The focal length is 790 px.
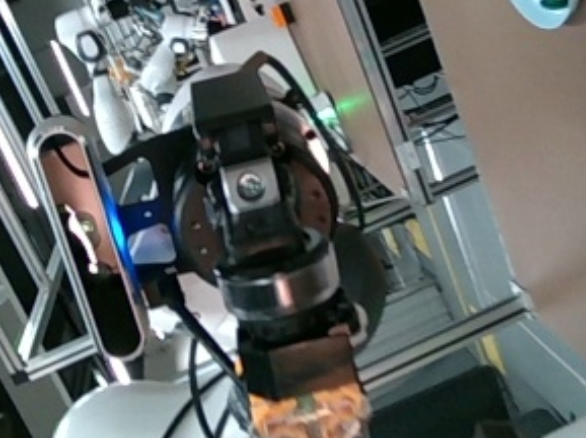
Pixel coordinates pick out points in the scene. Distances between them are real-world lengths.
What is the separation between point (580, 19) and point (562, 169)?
11.08 inches

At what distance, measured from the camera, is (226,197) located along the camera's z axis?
24.5 cm

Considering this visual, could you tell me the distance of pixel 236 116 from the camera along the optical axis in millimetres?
261

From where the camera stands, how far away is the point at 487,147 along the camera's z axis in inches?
53.45

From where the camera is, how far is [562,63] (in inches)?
37.64

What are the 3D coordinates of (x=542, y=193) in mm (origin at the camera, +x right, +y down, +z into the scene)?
(387, -40, 1213)

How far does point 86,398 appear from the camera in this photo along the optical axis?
0.672 meters

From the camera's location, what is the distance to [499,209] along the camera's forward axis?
145.0 centimetres

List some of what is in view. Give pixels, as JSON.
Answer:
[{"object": "switch", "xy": [305, 426]}]

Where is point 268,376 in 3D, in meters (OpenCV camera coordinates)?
(-0.007, 0.044, 0.228)

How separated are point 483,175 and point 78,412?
0.982 meters

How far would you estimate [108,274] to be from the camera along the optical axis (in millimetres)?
377

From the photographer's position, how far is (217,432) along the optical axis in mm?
596
